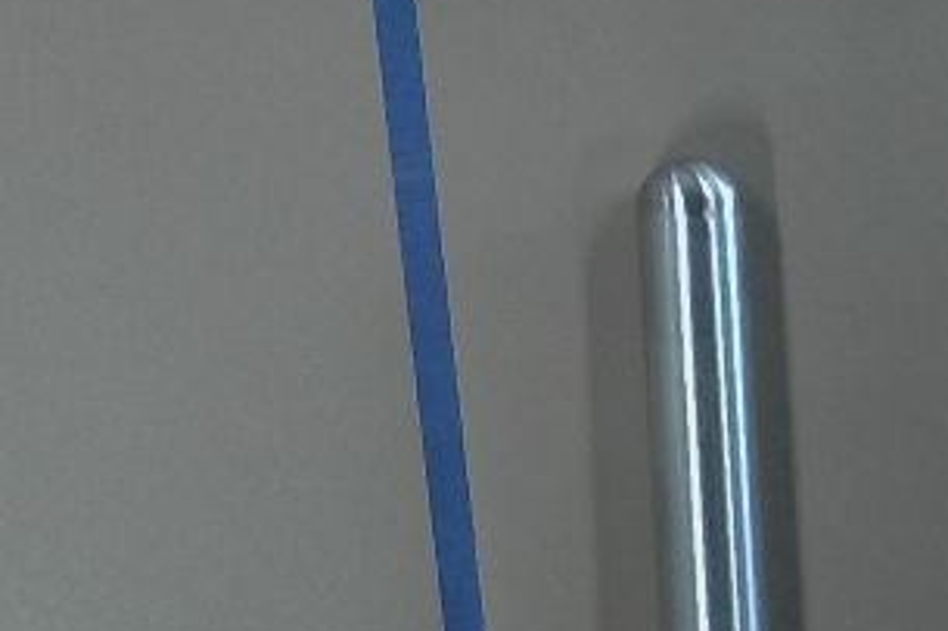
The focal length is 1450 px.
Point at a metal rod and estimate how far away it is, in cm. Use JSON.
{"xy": [691, 216], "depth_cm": 33.3}
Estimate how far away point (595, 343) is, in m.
0.347
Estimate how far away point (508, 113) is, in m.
0.342
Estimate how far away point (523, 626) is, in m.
0.351
